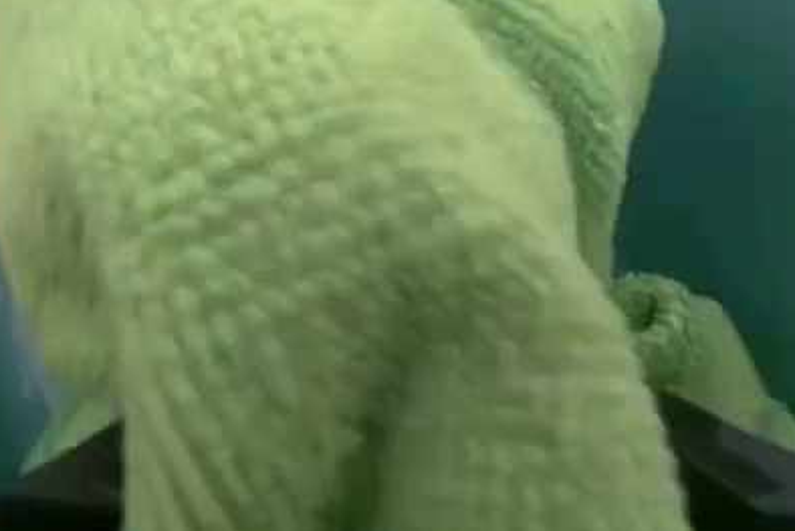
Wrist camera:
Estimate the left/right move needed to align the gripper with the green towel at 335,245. 0.4in to the left or so.
